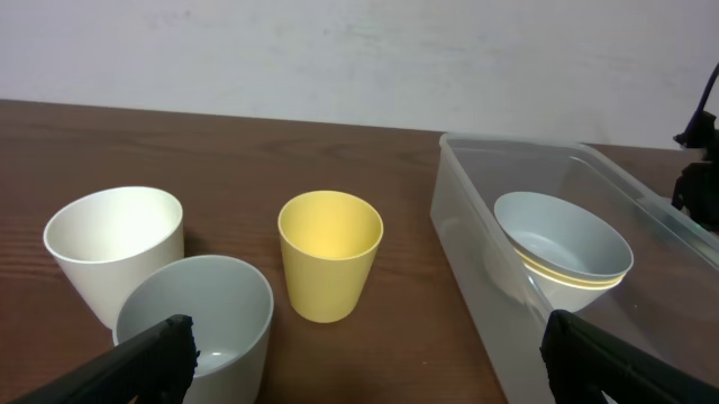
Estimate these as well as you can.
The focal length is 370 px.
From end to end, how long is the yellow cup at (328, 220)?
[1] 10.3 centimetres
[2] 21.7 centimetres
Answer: [1]
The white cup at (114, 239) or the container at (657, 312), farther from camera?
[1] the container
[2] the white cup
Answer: [1]
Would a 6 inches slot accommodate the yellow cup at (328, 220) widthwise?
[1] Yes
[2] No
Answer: [1]
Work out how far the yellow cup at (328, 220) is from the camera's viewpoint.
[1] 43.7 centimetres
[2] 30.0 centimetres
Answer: [2]
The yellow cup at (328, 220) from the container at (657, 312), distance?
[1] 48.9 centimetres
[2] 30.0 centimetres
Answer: [2]
